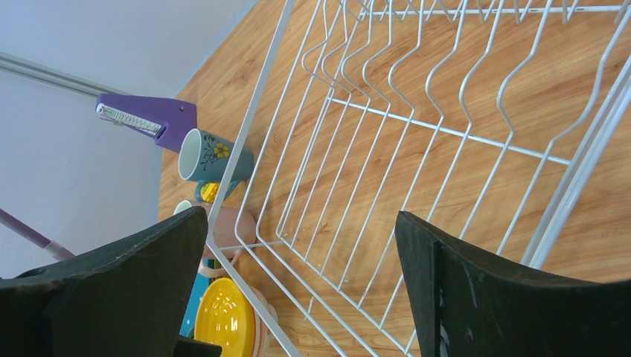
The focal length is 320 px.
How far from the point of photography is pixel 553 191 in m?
0.240

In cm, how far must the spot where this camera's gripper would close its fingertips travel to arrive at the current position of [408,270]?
5.3

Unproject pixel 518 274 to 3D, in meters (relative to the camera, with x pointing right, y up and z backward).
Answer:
(0.048, -0.023, -0.074)

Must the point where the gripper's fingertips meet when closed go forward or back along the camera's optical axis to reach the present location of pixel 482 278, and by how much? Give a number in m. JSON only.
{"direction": "back", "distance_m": 0.077}

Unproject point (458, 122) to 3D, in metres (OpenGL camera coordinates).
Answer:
(0.140, 0.052, -0.303)

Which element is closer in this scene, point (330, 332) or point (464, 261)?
point (464, 261)

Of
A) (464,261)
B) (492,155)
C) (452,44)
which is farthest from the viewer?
(452,44)

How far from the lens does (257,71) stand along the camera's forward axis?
1.971ft

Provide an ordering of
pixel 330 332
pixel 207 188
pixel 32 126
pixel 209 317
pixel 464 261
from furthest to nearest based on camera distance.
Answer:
pixel 32 126 > pixel 207 188 > pixel 209 317 > pixel 330 332 > pixel 464 261

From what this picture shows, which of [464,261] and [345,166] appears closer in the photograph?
[464,261]

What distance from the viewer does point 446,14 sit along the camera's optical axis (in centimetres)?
32.1

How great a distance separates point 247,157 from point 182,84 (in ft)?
1.613

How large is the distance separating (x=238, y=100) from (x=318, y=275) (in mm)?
396

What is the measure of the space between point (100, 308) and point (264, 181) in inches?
17.49

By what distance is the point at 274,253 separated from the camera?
43.7cm

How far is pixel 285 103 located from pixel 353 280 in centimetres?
29.7

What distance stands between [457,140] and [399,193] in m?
0.077

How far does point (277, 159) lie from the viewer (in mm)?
504

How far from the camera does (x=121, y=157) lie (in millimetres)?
862

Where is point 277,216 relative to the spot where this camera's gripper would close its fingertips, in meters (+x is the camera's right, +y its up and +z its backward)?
(-0.047, -0.042, -0.329)

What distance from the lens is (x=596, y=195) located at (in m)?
0.221

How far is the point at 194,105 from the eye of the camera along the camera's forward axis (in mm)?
792

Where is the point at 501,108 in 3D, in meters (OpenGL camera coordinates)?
(0.161, 0.058, -0.269)

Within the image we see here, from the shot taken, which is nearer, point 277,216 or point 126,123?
point 277,216

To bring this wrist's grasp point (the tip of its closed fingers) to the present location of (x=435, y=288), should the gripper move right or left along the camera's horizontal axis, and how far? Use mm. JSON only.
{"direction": "right", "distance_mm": 44}

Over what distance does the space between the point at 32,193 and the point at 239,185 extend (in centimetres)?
51.8

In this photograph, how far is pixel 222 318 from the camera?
1.379 ft
